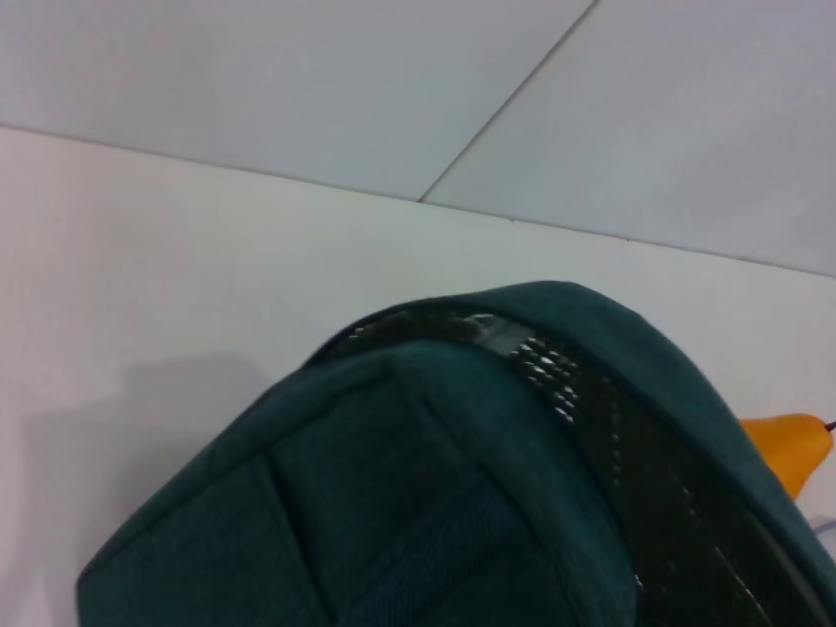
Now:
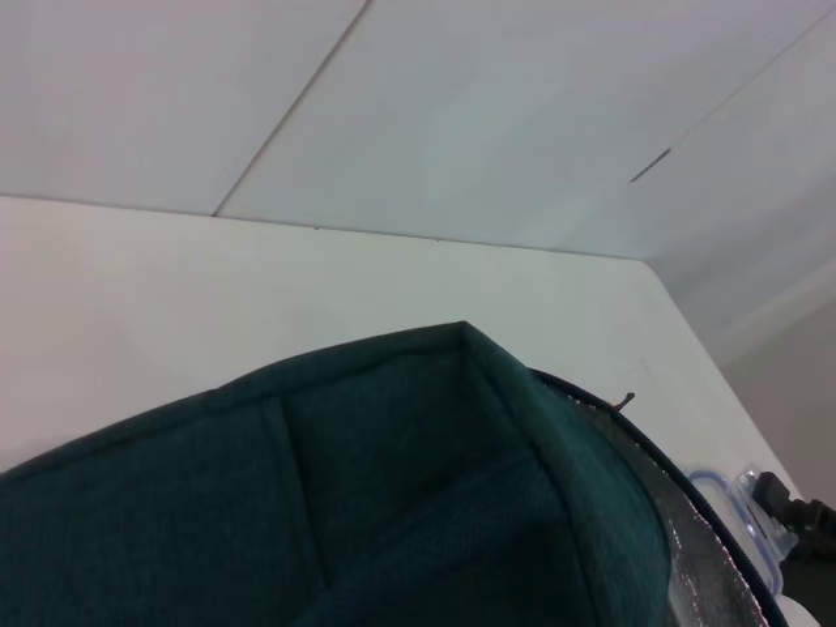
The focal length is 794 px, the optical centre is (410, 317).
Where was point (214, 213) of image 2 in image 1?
[420, 199]
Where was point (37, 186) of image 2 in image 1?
[270, 163]
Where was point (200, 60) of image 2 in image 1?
[437, 45]
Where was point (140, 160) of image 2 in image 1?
[363, 142]
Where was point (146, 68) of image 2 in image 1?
[387, 51]
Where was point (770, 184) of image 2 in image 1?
out of view
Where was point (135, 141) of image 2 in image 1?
[362, 124]
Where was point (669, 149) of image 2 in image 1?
out of view
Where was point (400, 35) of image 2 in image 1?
[631, 23]
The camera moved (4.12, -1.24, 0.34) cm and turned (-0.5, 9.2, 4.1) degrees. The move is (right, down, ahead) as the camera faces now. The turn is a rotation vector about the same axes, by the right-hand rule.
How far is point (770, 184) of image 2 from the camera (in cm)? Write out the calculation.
In image 1: out of view, so can't triangulate
Depth ≈ 86.1 cm
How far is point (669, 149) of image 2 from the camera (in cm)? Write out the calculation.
In image 1: out of view, so can't triangulate
Depth ≈ 69.4 cm
